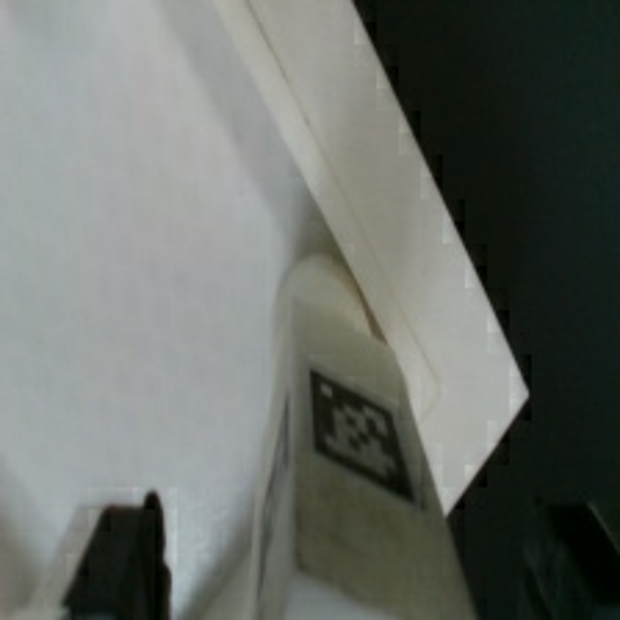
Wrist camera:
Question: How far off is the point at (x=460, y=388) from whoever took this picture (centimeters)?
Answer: Somewhere near 13.4 cm.

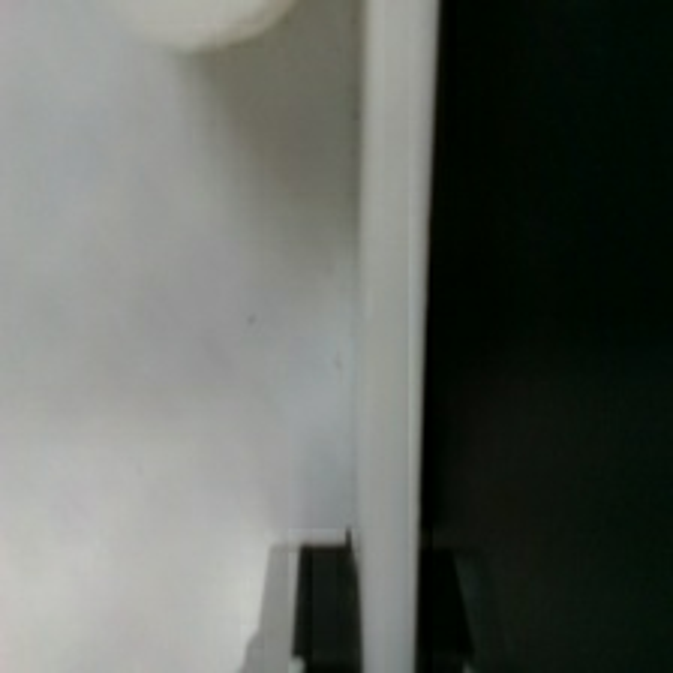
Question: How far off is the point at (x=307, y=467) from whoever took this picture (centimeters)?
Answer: Somewhere near 7.1 cm.

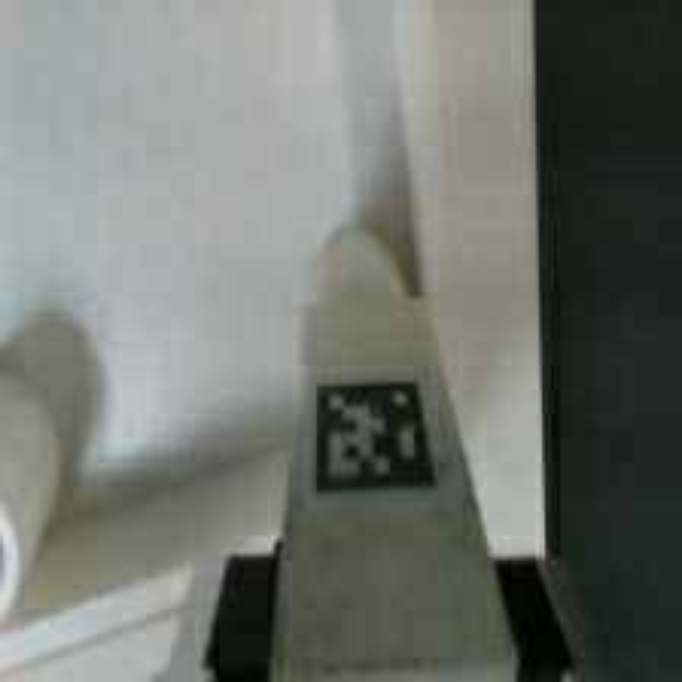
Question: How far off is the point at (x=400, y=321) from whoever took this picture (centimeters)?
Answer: Somewhere near 10.2 cm.

